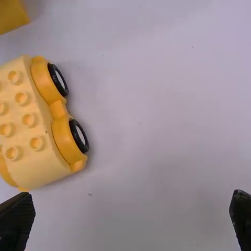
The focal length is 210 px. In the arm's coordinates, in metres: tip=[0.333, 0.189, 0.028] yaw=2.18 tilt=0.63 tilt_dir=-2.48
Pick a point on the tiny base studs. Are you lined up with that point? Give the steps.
Tiny base studs: at (29, 121)
Spot straight below the gripper: (134, 188)
Error right in the picture ≈ -0.066 m
Error up in the picture ≈ 0.045 m
Picture right, in the arm's axes = (cos(yaw), sin(yaw)) = (cos(2.18), sin(2.18)) = (-0.572, 0.820)
Picture up, in the arm's axes = (-sin(yaw), cos(yaw)) = (-0.820, -0.572)
Move = error right × picture right + error up × picture up = -0.066 × (-0.572, 0.820) + 0.045 × (-0.820, -0.572) = (0.001, -0.080) m
Target = tip + move = (0.333, 0.189) + (0.001, -0.080) = (0.334, 0.109) m
Distance to move = √(0.001² + (-0.080)²) = 0.080 m
Lined up (within 0.02 m)? 0.080 ≥ 0.02, so no
